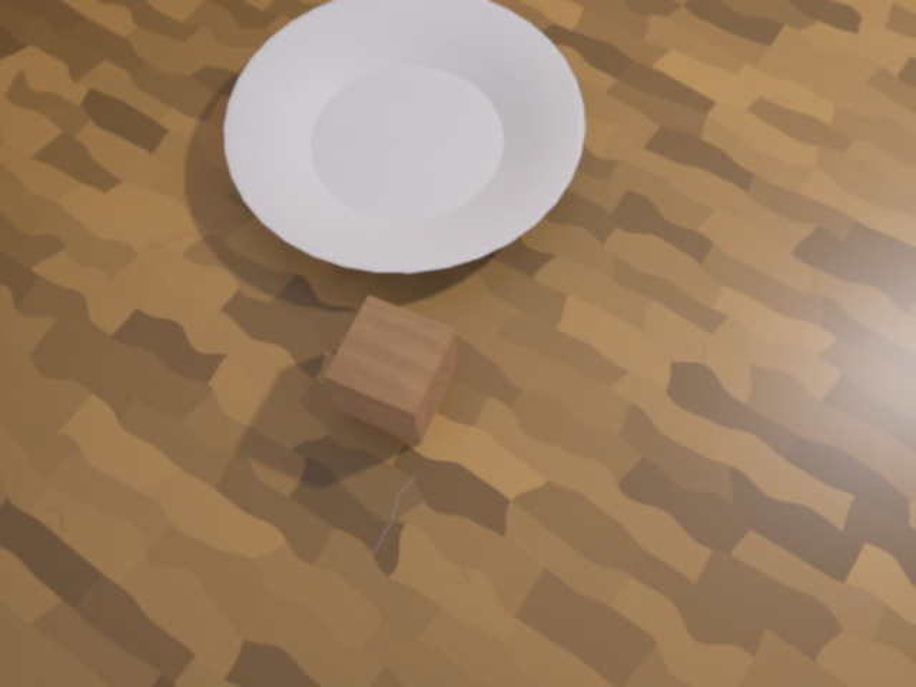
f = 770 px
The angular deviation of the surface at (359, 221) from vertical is 63°.
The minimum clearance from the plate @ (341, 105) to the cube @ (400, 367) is 1.8 centimetres.
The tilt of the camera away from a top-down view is 24°.
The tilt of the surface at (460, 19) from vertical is 64°.
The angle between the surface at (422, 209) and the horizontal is 0°.
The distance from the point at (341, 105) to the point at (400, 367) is 14.9 centimetres.
